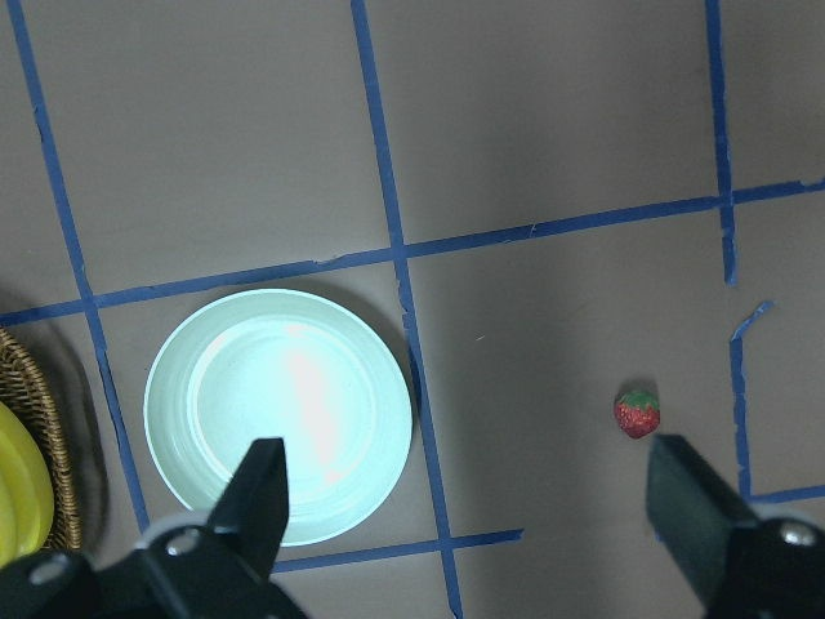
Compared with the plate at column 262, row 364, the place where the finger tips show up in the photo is lower.
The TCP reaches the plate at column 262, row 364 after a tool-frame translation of 0.139 m left, 0.065 m down and 0.287 m forward.
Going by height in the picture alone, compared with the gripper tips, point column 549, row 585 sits lower.
